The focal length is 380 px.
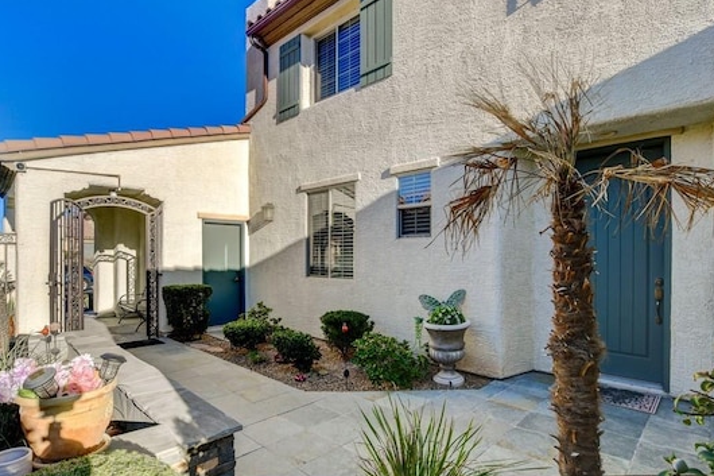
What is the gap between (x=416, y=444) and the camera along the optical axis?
90.5 inches

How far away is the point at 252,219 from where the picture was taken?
9469 millimetres

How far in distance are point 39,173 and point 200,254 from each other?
125 inches

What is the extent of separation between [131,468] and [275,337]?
414cm

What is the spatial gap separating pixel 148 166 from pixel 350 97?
14.7 feet

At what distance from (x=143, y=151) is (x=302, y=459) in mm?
7270

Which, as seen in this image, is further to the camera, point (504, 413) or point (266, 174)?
point (266, 174)

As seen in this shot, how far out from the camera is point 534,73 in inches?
191

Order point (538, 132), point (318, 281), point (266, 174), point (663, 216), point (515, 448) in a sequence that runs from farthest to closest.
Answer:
point (266, 174), point (318, 281), point (663, 216), point (515, 448), point (538, 132)

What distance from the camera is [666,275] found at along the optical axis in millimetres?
4587

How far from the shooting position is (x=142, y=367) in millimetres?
3923

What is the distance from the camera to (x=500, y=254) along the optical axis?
5.24m

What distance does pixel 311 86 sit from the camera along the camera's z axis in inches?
332

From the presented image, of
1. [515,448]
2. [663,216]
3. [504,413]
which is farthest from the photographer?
[663,216]

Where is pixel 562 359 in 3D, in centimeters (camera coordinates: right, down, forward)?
(100, 59, 184)

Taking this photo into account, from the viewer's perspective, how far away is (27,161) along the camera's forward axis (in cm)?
669

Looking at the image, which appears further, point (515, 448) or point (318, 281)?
point (318, 281)

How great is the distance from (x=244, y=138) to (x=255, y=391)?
22.4ft

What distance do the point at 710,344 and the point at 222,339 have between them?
7761 mm

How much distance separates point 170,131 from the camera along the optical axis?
327 inches

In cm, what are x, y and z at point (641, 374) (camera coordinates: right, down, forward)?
(359, 172, 477)

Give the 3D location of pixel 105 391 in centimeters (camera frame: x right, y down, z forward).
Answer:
(-168, 103, 248)

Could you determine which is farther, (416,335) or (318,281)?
(318,281)
